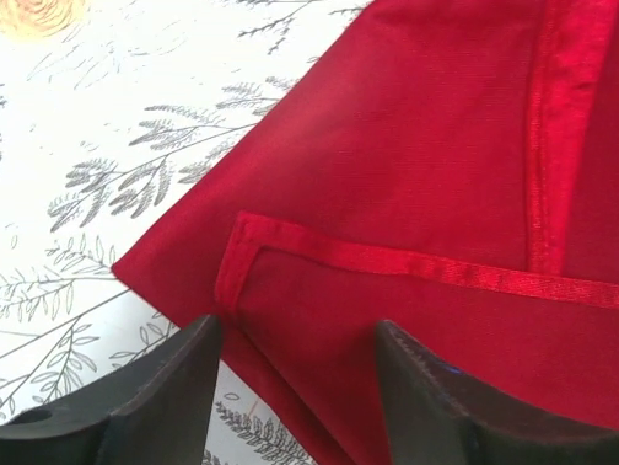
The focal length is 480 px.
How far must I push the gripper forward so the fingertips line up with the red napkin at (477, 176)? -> The red napkin at (477, 176) is 2 inches ahead.
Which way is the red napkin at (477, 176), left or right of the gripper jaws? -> Right, judging by the image.
